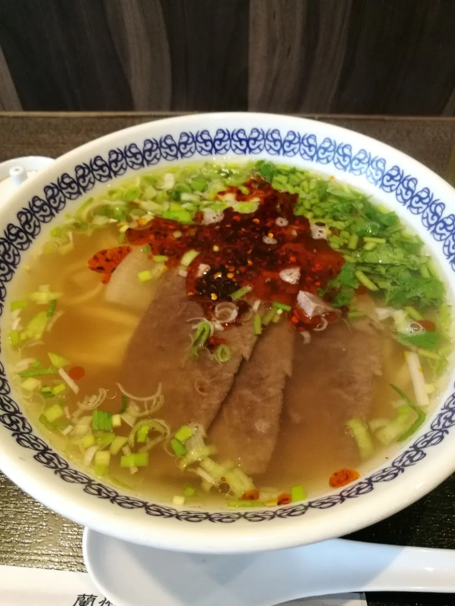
the chopped green onion at pixel 415,410 vs the point at 367,515 nearer camera - The point at 367,515.
the point at 268,203 vs the point at 53,384 nearer camera - The point at 53,384.
distance camera to the cilantro leaf at pixel 389,256 - 30.3 cm.
